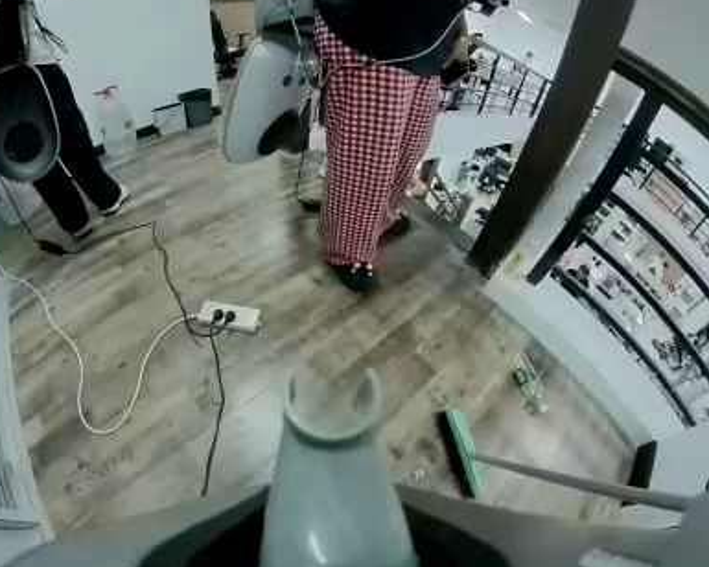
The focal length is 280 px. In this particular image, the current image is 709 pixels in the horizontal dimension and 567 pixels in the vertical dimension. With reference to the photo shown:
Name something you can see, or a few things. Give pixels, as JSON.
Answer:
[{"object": "grey dustpan handle", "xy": [337, 497]}]

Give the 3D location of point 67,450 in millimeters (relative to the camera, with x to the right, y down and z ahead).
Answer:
(-828, 442, 445)

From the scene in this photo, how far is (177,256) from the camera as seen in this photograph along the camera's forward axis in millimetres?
1029

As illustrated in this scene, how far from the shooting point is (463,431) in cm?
63.3

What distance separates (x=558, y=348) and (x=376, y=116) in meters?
1.054

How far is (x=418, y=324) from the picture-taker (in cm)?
98.7

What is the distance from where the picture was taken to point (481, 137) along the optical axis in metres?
3.390

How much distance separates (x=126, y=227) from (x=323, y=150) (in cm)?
135.6

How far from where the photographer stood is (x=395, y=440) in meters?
0.686

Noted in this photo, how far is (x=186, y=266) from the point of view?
1002 millimetres

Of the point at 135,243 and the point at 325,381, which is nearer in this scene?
the point at 325,381

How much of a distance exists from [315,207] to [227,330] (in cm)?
80.6

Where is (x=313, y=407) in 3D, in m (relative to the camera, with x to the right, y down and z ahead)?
(-0.107, 0.343, 0.710)

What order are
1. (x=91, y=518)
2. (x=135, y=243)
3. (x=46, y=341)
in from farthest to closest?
(x=135, y=243) > (x=46, y=341) > (x=91, y=518)

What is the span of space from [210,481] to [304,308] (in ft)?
2.028

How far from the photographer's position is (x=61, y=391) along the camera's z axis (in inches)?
21.83

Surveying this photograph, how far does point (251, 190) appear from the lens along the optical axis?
4.738ft
